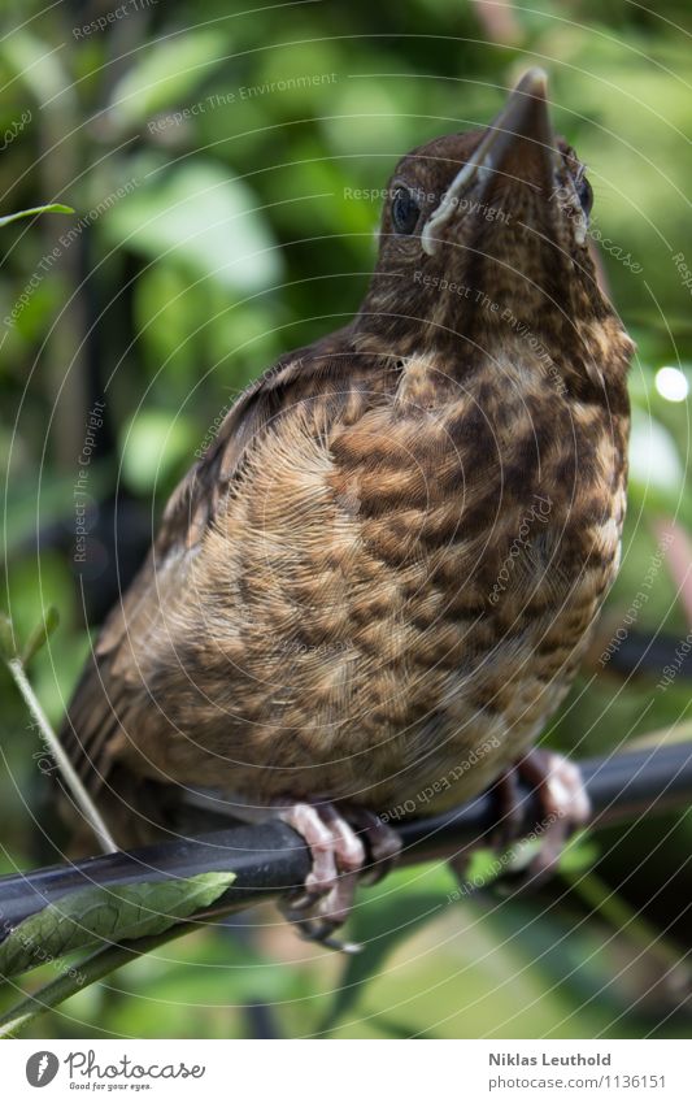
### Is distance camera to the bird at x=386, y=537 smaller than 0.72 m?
Yes

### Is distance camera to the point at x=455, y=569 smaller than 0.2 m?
No

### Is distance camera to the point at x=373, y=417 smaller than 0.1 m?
No

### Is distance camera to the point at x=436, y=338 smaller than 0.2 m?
No

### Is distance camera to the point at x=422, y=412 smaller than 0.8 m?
Yes

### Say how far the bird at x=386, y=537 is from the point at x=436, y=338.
0.034 m

